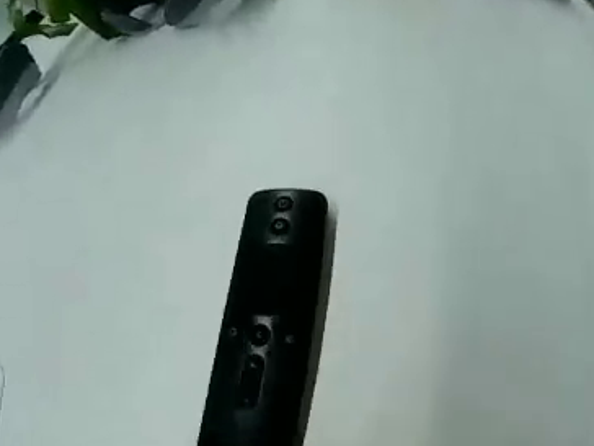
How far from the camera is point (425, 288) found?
0.142 meters

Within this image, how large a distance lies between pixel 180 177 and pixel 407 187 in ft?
0.418

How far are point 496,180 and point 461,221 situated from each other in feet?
0.120

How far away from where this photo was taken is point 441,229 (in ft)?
0.505

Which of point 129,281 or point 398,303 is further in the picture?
point 129,281

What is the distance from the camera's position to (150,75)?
267 mm

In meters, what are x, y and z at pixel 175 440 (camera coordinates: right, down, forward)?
(-0.053, 0.097, 0.126)

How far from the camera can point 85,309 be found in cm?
16.8

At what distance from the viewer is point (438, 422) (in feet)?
0.376

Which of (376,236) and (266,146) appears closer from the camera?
(376,236)

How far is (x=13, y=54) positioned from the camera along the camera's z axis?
0.280m

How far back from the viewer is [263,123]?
205mm

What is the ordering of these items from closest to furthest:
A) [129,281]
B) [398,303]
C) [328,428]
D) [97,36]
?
[328,428], [398,303], [129,281], [97,36]

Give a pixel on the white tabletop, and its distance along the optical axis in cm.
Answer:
[513, 263], 14.0 cm

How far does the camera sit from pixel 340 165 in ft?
0.590

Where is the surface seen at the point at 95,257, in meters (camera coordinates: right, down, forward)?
(-0.122, 0.016, 0.184)

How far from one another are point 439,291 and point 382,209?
0.047 m

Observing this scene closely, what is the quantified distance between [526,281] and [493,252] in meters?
0.021
